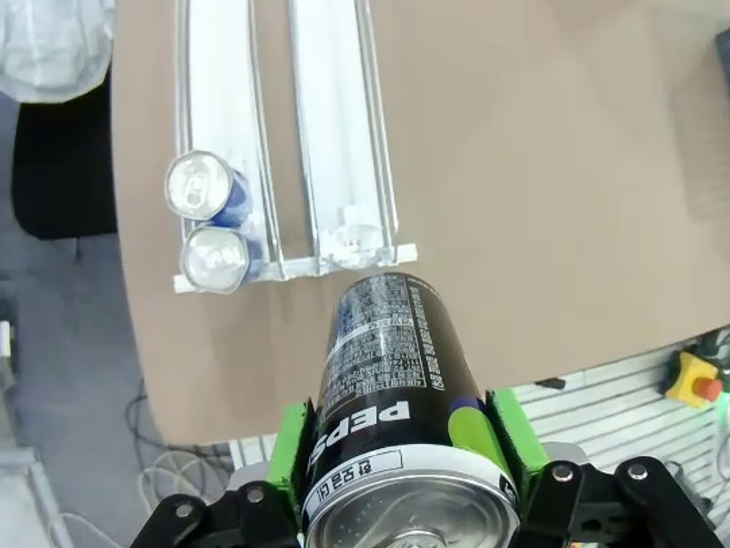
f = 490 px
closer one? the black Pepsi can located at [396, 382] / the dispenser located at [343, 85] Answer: the black Pepsi can
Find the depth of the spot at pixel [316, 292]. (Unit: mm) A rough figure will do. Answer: 493 mm
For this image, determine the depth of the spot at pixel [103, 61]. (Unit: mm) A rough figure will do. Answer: 809 mm
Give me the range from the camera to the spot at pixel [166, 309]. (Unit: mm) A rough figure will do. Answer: 474 mm
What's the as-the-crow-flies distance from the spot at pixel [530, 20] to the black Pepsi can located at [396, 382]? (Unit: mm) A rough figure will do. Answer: 539 mm
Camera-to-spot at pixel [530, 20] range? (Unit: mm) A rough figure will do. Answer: 508 mm
